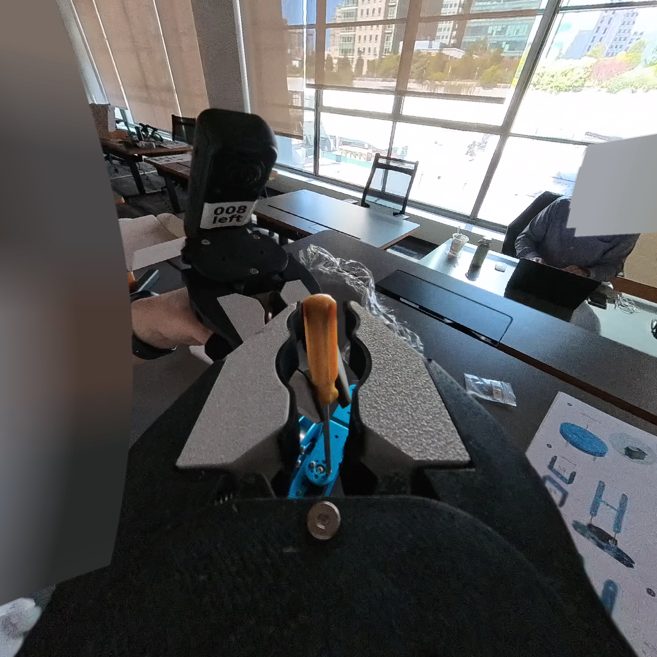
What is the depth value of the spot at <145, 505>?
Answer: 5.6 centimetres.
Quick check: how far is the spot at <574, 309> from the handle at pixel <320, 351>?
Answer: 167.2 centimetres.
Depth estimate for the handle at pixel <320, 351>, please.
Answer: 14.9 centimetres.
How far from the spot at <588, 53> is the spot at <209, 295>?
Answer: 358.8 centimetres.
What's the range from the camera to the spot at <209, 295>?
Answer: 18.1 centimetres.
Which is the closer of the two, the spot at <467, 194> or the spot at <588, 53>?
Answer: The spot at <588, 53>.
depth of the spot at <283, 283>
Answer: 21.4 centimetres.
